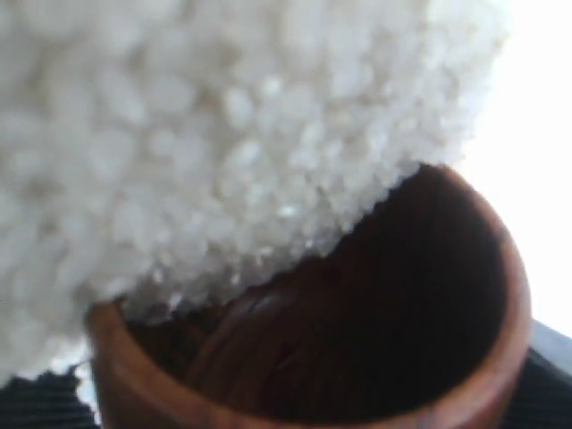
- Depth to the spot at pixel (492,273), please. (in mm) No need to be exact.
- ~83 mm
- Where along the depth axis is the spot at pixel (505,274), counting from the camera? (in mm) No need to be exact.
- ~78 mm
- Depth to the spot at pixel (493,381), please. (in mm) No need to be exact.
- ~63 mm
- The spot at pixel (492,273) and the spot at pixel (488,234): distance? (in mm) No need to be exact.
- ~7 mm
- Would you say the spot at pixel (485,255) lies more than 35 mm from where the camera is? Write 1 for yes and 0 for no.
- 1
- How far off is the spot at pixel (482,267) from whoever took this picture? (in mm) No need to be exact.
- ~87 mm
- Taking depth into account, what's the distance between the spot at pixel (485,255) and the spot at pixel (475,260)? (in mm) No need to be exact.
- ~4 mm
